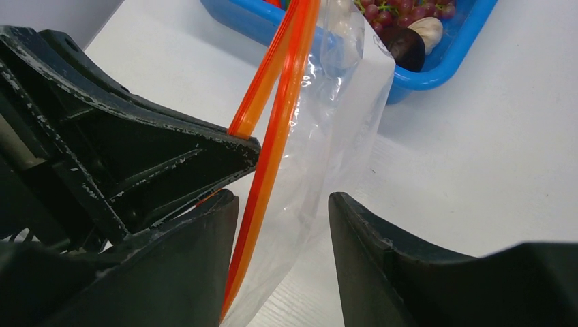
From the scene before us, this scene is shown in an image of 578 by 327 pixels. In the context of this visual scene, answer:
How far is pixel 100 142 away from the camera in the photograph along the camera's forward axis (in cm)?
13.5

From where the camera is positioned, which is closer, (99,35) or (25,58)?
(25,58)

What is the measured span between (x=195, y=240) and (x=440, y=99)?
406 mm

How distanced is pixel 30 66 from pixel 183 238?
91 mm

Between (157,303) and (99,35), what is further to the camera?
(99,35)

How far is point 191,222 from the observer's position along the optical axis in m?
0.100

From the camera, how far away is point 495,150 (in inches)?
14.89

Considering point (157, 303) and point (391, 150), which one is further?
point (391, 150)

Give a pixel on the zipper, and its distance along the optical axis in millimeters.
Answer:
[272, 144], 132 millimeters

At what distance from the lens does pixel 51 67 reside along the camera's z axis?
115 millimetres

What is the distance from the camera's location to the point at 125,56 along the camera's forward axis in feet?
1.565

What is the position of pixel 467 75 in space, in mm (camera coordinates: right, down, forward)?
(252, -121, 407)

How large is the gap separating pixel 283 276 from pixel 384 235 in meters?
0.303

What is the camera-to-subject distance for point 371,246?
0.086 metres

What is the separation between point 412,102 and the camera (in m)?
0.406

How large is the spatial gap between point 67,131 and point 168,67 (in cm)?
37.8

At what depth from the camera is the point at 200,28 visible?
1.555 feet

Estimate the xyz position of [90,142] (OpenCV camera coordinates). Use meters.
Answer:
(-0.090, -0.009, 0.134)
